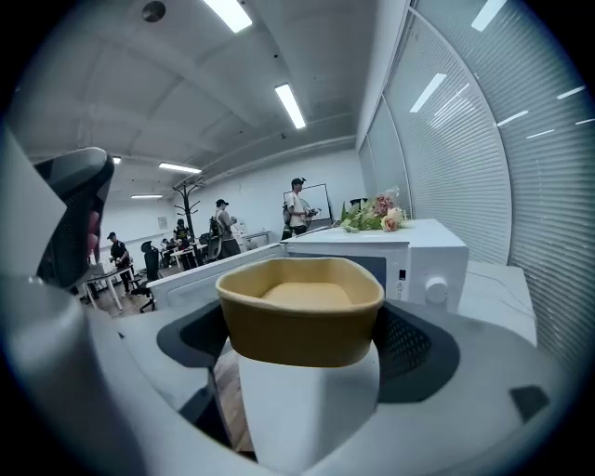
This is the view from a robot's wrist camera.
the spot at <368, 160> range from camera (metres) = 2.78
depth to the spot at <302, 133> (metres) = 3.68
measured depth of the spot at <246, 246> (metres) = 5.00
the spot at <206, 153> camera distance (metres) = 4.17
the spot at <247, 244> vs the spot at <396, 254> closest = spot at <396, 254>
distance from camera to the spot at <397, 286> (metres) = 0.28
